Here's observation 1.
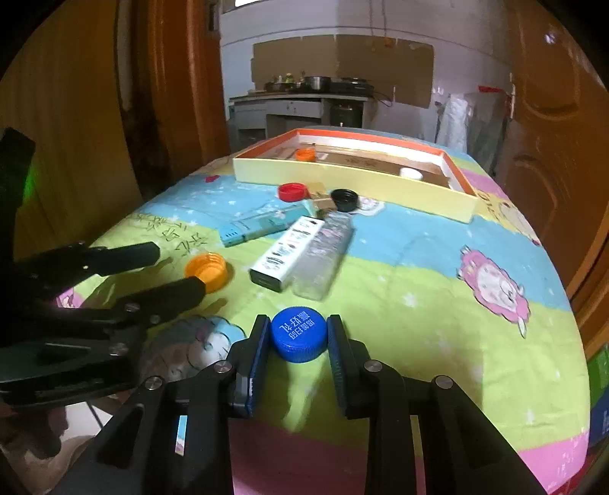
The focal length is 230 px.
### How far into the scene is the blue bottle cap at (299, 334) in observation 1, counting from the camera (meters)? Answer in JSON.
{"result_m": 0.108}

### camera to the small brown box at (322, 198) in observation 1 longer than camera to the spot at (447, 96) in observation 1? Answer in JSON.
{"result": false}

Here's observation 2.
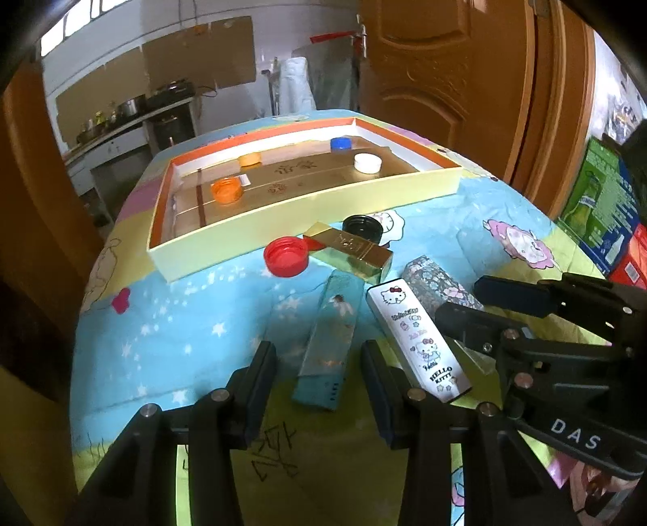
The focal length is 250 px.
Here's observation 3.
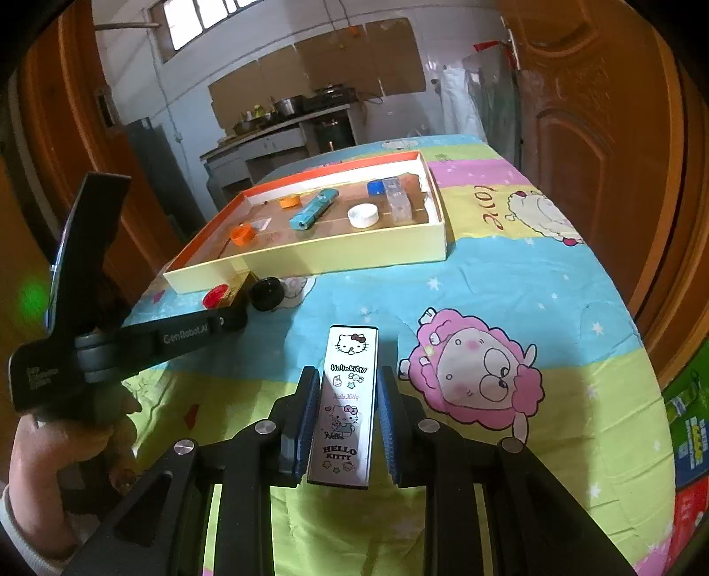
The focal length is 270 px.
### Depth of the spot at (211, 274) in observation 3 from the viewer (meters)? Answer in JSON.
{"result_m": 0.247}

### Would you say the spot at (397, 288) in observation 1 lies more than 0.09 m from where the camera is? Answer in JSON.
{"result": true}

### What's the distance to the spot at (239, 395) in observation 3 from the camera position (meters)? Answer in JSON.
{"result_m": 0.157}

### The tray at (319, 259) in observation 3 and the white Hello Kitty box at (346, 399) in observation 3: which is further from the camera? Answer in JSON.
{"result": "tray"}

